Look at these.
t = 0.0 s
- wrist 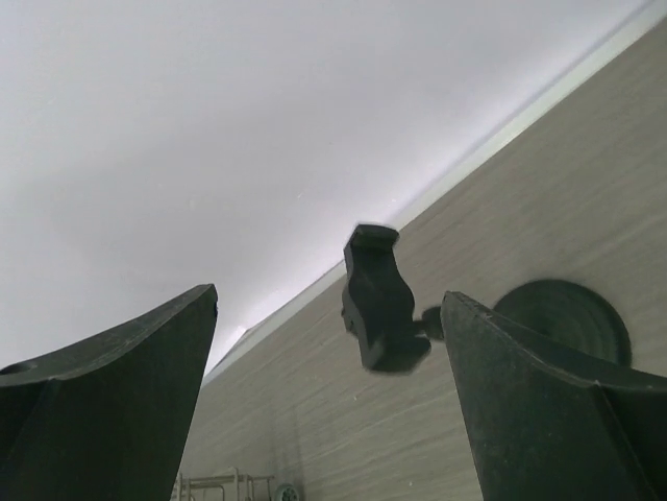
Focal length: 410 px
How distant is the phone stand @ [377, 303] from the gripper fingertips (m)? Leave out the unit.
0.054
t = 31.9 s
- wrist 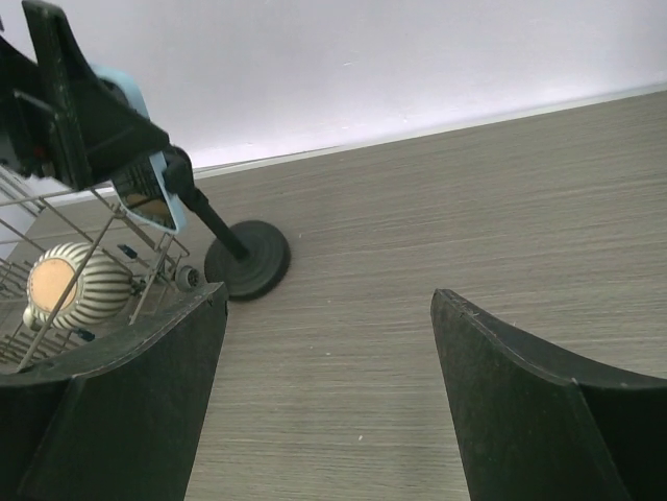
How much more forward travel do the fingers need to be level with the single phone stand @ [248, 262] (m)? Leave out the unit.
0.231
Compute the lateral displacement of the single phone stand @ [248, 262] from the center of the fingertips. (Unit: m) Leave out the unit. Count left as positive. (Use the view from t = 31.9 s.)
+0.106
